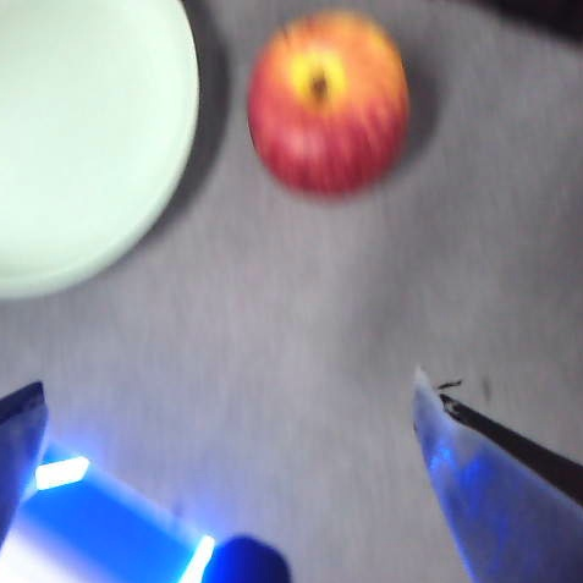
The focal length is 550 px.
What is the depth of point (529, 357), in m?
0.264
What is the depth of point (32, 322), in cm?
31.2
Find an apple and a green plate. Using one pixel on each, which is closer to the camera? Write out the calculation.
Apple: pixel (329, 98), depth ≈ 23.1 cm
Green plate: pixel (25, 127), depth ≈ 32.0 cm
Compare the depths: 23.1 < 32.0
Closer to the camera: apple
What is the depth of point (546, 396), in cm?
26.1
